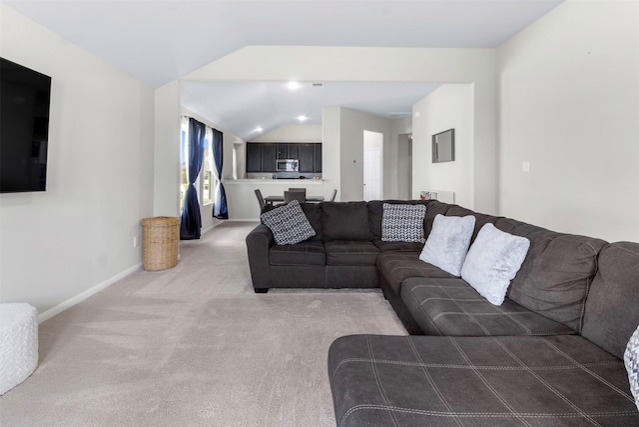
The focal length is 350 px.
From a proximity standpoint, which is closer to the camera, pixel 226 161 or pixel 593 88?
pixel 593 88

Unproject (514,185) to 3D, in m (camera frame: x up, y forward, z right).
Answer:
(0.34, 4.19, 2.35)

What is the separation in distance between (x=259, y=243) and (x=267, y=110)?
529 centimetres

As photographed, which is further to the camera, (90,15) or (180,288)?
(180,288)

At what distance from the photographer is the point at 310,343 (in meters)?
2.33

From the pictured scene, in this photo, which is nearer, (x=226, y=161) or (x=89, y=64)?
(x=89, y=64)

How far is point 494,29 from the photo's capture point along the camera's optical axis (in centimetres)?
394

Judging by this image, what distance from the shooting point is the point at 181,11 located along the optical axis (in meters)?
3.12

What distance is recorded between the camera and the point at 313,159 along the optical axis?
34.7ft

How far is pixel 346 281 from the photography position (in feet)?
11.0

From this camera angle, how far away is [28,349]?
1897 millimetres

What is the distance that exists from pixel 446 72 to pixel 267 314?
12.3 ft

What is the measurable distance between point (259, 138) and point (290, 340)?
9056mm

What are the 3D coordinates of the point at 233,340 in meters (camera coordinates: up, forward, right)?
(-0.86, 2.37, -0.59)

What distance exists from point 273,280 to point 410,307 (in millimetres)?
1591

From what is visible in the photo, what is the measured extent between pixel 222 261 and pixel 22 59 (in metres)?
2.87

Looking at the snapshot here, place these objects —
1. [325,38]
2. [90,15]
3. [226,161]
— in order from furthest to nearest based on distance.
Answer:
[226,161] > [325,38] > [90,15]

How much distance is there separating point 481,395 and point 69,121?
3498mm

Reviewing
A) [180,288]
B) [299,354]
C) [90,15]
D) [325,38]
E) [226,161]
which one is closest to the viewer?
[299,354]

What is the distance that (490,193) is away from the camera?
4.58 meters

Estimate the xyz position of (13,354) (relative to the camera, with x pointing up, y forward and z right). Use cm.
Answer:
(-73, 180, -159)

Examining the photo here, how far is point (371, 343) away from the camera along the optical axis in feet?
4.73

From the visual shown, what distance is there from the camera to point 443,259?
103 inches
